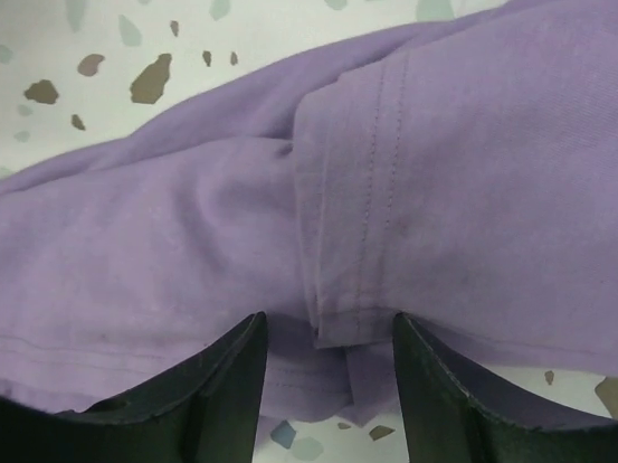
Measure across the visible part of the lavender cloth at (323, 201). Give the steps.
Real size ≈ 12.8 cm
Edges: (310, 51), (343, 408)
Size in the image = √((343 − 310)² + (408 − 51)²) = 359 px
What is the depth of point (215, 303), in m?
0.154
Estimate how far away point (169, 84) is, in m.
0.180
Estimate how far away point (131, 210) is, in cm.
16.4
